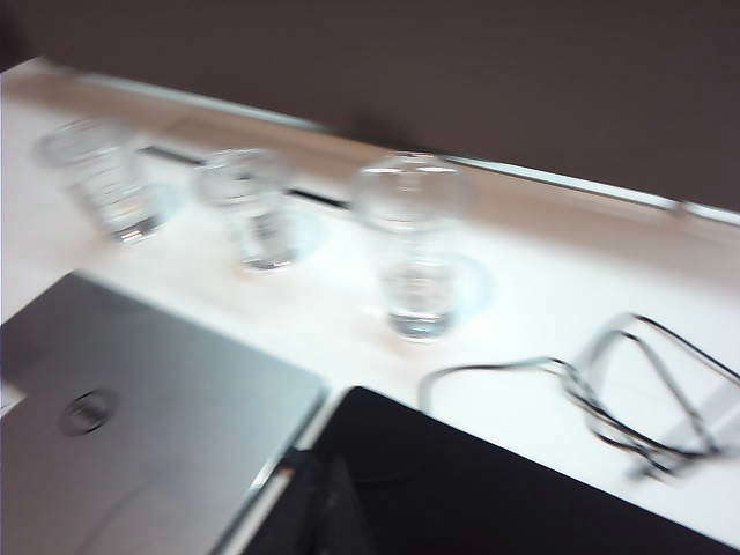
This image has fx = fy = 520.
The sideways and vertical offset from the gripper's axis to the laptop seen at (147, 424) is 17.8 centimetres left and 23.8 centimetres down.
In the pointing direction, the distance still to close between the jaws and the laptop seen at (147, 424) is 23.0 centimetres.
